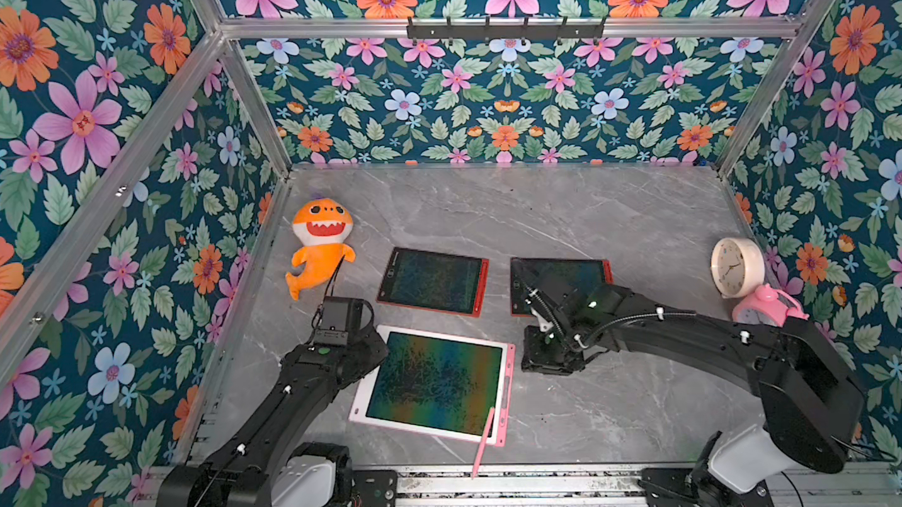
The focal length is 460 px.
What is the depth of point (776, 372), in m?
0.441
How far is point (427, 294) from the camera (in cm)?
99.1
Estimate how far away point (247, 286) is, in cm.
106.2
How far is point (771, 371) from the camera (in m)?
0.445
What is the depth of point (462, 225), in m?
1.108
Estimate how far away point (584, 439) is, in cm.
81.2
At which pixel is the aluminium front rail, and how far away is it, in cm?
(426, 494), 76.6 cm
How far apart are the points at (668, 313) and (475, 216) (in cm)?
63.5
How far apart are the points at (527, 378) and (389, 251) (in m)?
0.415
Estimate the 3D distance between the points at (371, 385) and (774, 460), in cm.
64.1
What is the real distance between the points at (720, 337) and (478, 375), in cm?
49.4
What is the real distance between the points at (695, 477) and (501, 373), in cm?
35.3
